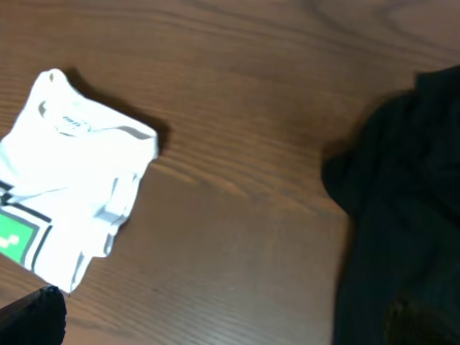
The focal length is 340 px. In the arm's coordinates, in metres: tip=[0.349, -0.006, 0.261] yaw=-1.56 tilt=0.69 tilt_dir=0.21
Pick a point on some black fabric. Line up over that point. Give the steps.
Black fabric: at (438, 181)
Where the gripper would land: (259, 273)
Error right in the picture ≈ 0.184 m
Error up in the picture ≈ 0.093 m
Picture right, in the arm's axes = (cos(yaw), sin(yaw)) = (cos(-1.56), sin(-1.56)) = (0.011, -1.000)
Picture up, in the arm's axes = (-sin(yaw), cos(yaw)) = (1.000, 0.011)
Move = error right × picture right + error up × picture up = 0.184 × (0.011, -1.000) + 0.093 × (1.000, 0.011) = (0.095, -0.183) m
New position = tip + move = (0.349, -0.006) + (0.095, -0.183) = (0.444, -0.189) m
Distance to move = √(0.095² + (-0.183)²) = 0.206 m
Lined up already (within 0.02 m)? 0.206 ≥ 0.02, so no
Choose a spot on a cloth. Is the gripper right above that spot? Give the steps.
Cloth: at (43, 201)
Where the gripper would land: (259, 273)
Error right in the picture ≈ -0.236 m
Error up in the picture ≈ 0.076 m
Picture right, in the arm's axes = (cos(yaw), sin(yaw)) = (cos(-1.56), sin(-1.56)) = (0.011, -1.000)
Picture up, in the arm's axes = (-sin(yaw), cos(yaw)) = (1.000, 0.011)
Move = error right × picture right + error up × picture up = -0.236 × (0.011, -1.000) + 0.076 × (1.000, 0.011) = (0.073, 0.237) m
New position = tip + move = (0.349, -0.006) + (0.073, 0.237) = (0.422, 0.231) m
Distance to move = √(0.073² + 0.237²) = 0.248 m
Lined up (within 0.02 m)? 0.248 ≥ 0.02, so no
